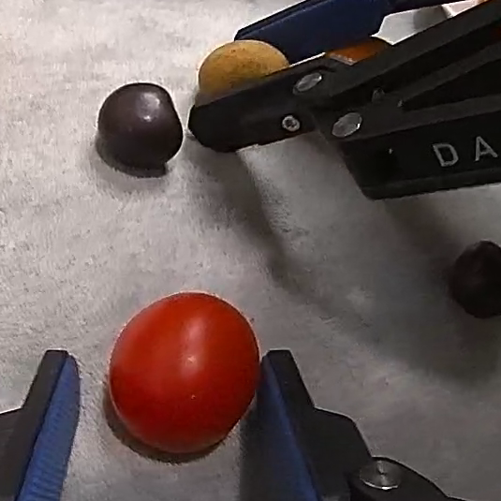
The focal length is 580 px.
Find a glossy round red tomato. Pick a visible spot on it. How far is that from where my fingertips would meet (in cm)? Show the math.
Where the fingertips would meet: at (168, 368), depth ~ 13.1 cm
Glossy round red tomato: at (182, 375), depth ~ 10.4 cm
Forward = object depth - fingertip depth = 10.4 - 13.1 = -2.7 cm
Right of the fingertips ~ 0.3 cm
Down from the fingertips ~ -0.6 cm
Straight-line distance = sqrt(forward**2 + right**2 + down**2) = sqrt((-2.7)**2 + 0.3**2 + (-0.6)**2) = 2.8 cm
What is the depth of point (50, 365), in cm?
11.2
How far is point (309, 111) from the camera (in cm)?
13.1
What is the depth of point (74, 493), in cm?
10.6
